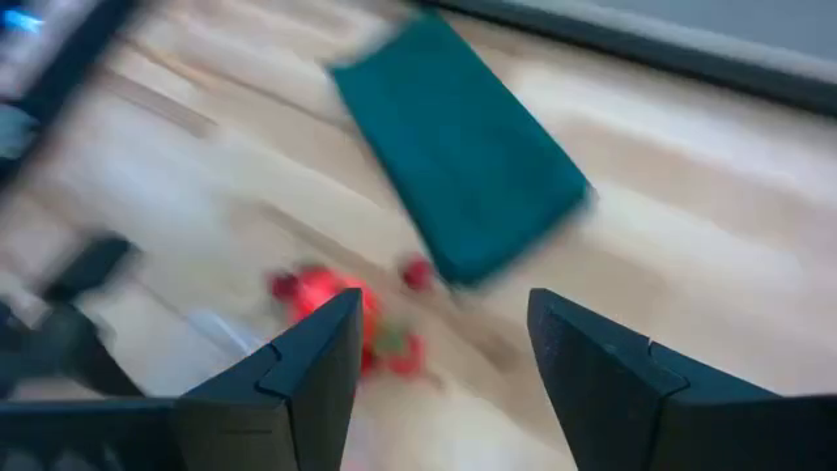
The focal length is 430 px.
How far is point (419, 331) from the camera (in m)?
0.306
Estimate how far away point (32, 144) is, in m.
0.484
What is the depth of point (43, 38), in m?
0.514
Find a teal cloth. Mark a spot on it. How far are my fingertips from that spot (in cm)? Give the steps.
Where the fingertips would meet: pixel (458, 308), depth ≈ 10.9 cm
Teal cloth: pixel (489, 183), depth ≈ 31.6 cm
Forward = object depth - fingertip depth = 31.6 - 10.9 = 20.7 cm
Right of the fingertips ≈ 4.3 cm
Down from the fingertips ≈ -5.7 cm
Distance = √(forward² + right² + down²) = √(20.7² + 4.3² + (-5.7)²) = 21.9 cm
